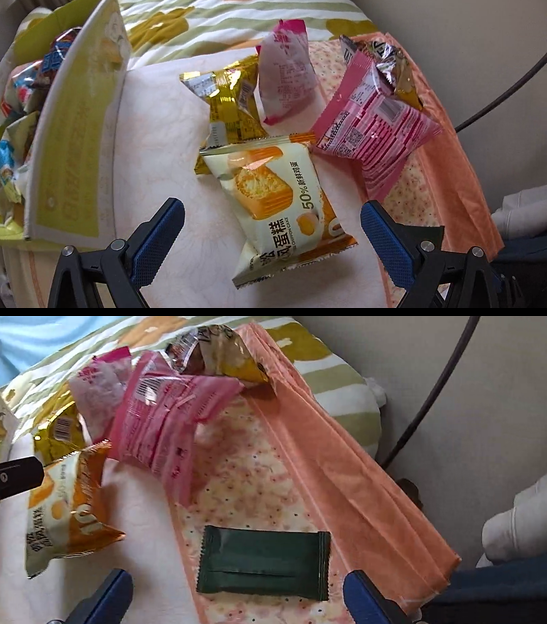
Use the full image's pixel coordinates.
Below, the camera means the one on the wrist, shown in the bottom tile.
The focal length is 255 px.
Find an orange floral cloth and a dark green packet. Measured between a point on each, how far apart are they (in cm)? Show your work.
Orange floral cloth: pixel (339, 483), depth ≈ 15.0 cm
Dark green packet: pixel (264, 564), depth ≈ 17.6 cm
Gap in the image plane ≈ 7.1 cm
Depth gap = 17.6 - 15.0 = 2.6 cm
Distance = √(gap in the image plane² + depth gap²) = √(7.1² + 2.6²) = 7.6 cm
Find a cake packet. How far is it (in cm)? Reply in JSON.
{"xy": [69, 504], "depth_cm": 16.7}
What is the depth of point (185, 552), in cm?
19.3
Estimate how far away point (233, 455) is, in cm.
23.4
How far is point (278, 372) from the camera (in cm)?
22.1
